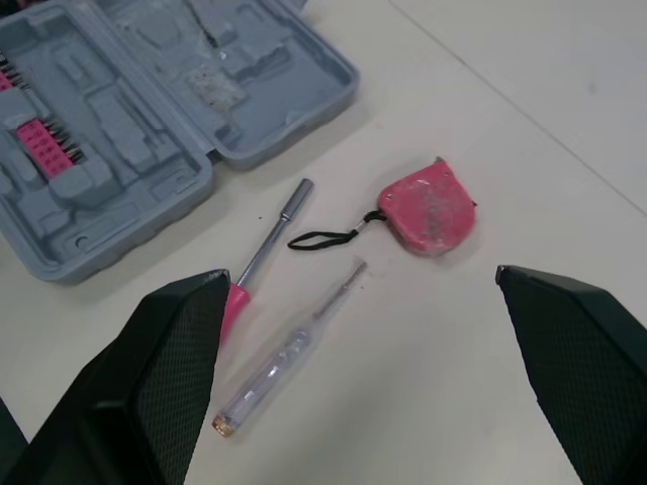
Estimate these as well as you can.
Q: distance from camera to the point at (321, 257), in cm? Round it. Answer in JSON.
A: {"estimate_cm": 26}
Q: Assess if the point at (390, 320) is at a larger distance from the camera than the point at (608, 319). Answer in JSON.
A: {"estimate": true}
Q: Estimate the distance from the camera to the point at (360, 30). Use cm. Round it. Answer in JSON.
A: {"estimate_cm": 34}
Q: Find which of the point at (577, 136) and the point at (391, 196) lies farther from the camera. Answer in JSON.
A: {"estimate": "point at (577, 136)"}
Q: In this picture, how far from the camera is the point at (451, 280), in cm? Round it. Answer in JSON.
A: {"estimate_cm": 26}
